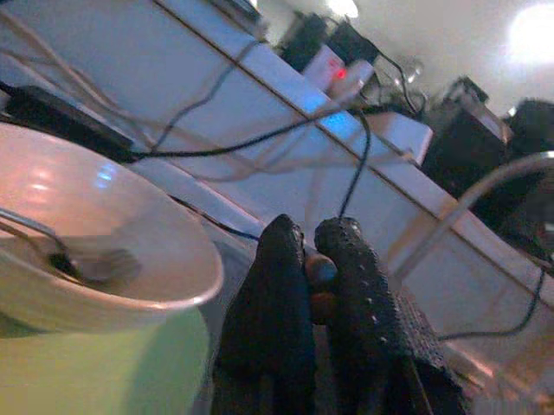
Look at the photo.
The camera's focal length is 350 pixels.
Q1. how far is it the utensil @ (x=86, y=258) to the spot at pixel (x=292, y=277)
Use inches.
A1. about 7.9 in

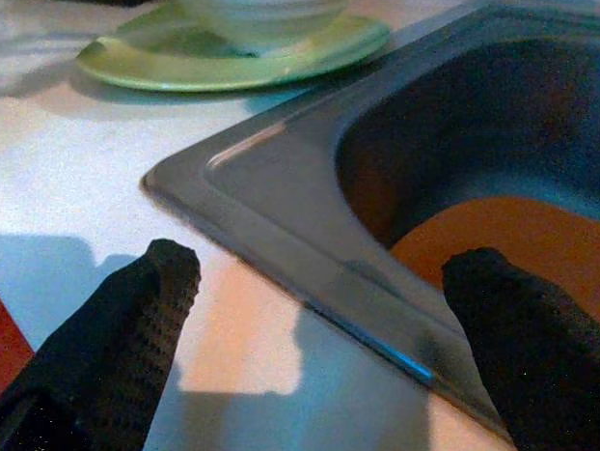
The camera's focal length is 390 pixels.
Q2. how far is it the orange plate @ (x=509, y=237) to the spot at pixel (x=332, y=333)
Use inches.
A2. about 9.8 in

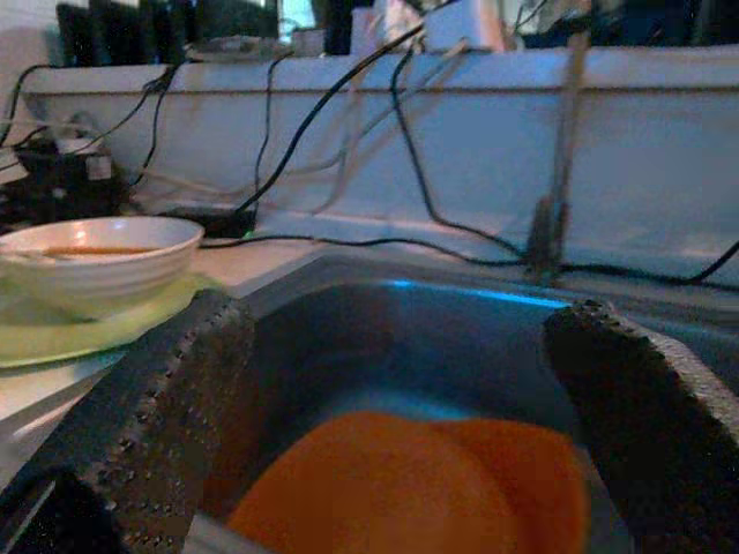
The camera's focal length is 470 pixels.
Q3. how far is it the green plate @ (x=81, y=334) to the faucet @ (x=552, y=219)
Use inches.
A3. about 16.8 in

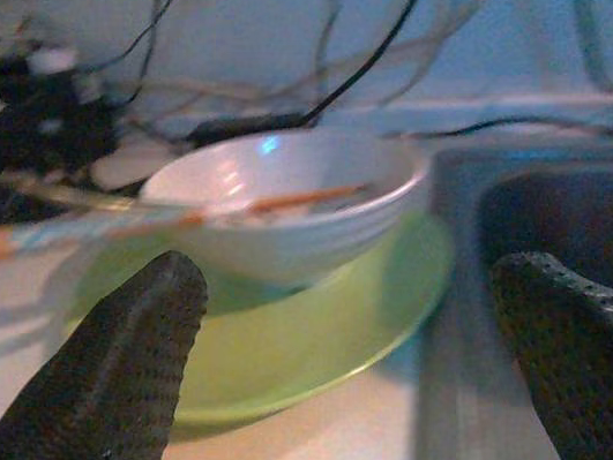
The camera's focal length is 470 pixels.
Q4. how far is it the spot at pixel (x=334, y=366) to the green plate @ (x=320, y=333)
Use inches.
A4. about 1.2 in

